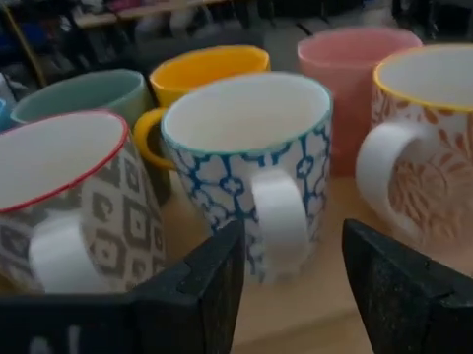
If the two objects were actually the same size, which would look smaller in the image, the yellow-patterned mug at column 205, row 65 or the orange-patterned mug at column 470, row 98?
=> The yellow-patterned mug
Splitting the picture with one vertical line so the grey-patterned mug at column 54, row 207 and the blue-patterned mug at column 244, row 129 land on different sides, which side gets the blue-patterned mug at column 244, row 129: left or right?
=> Right
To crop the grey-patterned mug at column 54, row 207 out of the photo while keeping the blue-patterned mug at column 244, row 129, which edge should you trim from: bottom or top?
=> Bottom
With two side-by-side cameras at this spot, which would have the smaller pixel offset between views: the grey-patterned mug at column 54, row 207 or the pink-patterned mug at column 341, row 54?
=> The pink-patterned mug
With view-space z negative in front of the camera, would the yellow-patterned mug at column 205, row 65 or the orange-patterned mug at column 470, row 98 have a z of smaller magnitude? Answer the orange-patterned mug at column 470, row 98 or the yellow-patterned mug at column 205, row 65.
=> The orange-patterned mug
